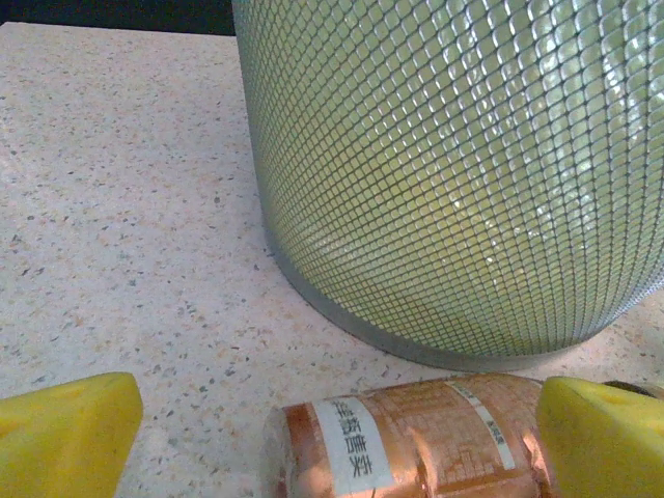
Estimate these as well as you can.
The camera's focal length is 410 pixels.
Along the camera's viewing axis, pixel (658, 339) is eight inches out.
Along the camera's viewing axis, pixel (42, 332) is seven inches out.
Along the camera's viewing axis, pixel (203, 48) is fifteen inches out.
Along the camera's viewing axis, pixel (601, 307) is six inches out.
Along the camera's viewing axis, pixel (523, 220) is four inches out.
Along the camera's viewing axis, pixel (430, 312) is six inches out.
